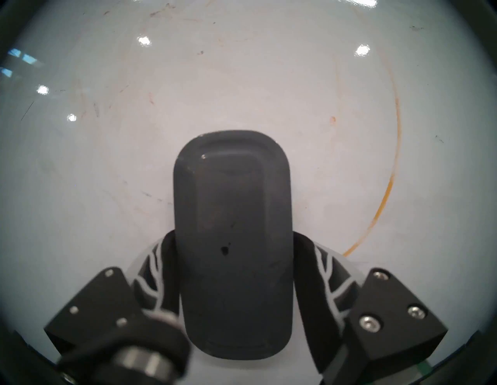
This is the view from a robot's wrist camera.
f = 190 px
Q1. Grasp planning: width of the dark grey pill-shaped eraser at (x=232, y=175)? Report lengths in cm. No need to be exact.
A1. 6cm.

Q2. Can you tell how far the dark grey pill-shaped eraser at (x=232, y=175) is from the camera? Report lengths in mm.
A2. 89mm.

